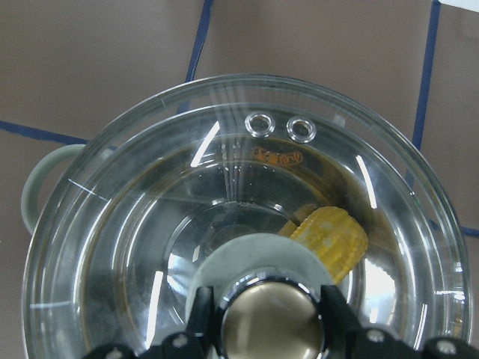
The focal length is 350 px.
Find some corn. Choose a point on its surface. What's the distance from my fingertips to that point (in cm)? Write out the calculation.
Where the fingertips would meet: at (266, 304), depth ≈ 16.0 cm
Corn: at (330, 232), depth ≈ 25.4 cm
Ahead = object depth − fingertip depth = 25.4 − 16.0 = 9.4 cm
Right of the fingertips ≈ 5.3 cm
Down from the fingertips ≈ -1.9 cm
Straight-line distance = √(ahead² + right² + down²) = √(9.4² + 5.3² + (-1.9)²) = 11.0 cm
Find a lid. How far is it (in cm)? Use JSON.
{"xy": [218, 160], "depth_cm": 25.0}
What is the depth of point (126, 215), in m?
0.235
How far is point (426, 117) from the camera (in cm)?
36.3
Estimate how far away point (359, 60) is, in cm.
36.4
